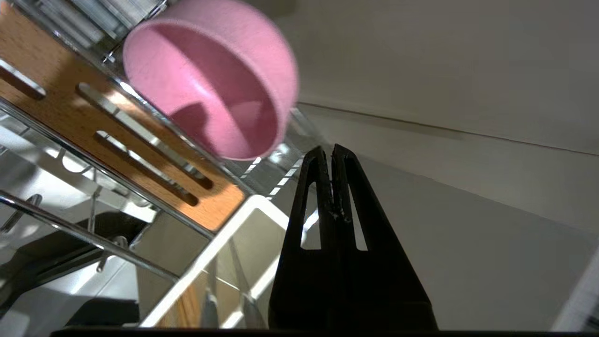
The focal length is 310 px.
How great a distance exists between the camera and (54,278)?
566mm

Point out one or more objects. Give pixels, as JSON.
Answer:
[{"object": "pink bowl", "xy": [210, 80]}, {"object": "slotted wooden bar", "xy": [60, 107]}, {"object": "white utensil cup", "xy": [219, 248]}]
